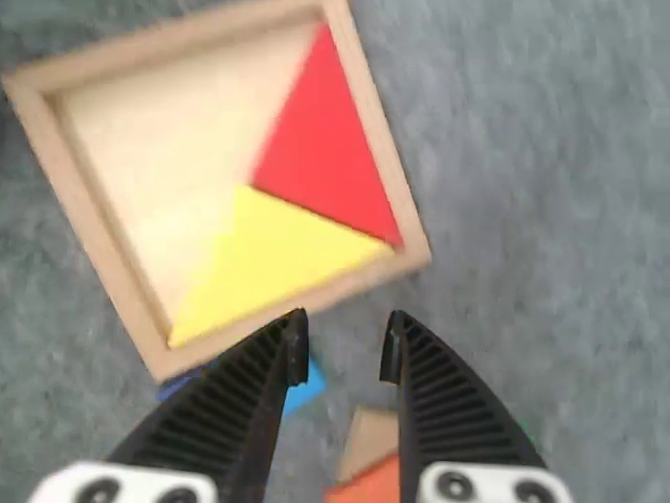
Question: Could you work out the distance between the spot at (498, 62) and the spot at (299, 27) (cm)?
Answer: 8.7 cm

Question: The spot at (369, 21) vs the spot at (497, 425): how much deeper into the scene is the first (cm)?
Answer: 10.5 cm

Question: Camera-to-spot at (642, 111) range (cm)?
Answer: 22.4 cm

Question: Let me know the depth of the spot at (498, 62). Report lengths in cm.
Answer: 20.6 cm

